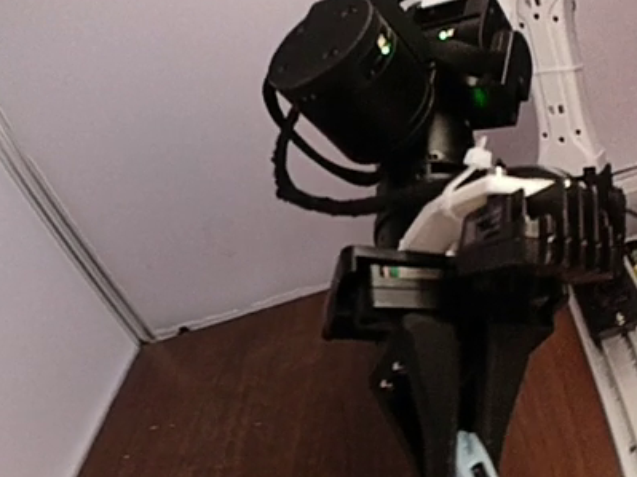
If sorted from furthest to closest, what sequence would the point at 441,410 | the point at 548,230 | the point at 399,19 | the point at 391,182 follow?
1. the point at 391,182
2. the point at 399,19
3. the point at 441,410
4. the point at 548,230

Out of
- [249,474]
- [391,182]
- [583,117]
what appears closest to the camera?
[391,182]

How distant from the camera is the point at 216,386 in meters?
0.725

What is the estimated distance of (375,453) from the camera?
0.504m

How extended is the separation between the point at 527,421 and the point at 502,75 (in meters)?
0.335

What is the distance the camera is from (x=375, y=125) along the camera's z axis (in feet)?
0.746

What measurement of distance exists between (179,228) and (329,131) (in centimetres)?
67.4

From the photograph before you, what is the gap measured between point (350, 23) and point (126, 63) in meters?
0.614

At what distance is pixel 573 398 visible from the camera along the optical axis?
1.476ft

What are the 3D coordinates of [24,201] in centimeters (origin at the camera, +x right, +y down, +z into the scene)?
(-50.3, -7.4, 83.1)

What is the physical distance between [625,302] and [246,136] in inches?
21.51

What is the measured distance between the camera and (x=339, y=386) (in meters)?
0.614

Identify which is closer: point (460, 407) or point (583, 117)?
point (460, 407)

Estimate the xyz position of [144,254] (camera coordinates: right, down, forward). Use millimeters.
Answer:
(-303, 24, 906)

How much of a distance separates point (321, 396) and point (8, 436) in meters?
0.456

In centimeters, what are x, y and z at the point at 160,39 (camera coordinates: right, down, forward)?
(-22.0, -28.5, 70.6)

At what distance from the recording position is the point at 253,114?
750 mm

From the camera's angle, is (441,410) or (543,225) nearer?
(543,225)

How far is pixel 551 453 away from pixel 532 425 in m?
0.039

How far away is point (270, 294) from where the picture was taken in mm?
914

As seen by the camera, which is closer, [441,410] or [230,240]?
[441,410]

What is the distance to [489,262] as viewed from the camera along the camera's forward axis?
0.150 metres

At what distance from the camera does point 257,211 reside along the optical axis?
83.1 centimetres
